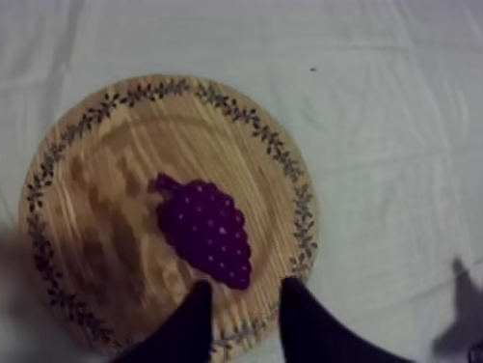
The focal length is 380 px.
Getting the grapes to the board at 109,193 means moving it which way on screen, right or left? left
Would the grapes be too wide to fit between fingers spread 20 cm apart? nope
